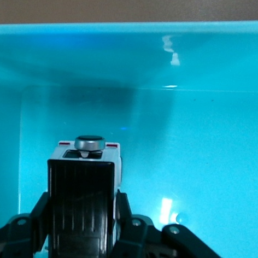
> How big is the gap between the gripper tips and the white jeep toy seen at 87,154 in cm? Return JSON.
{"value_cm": 5.0}
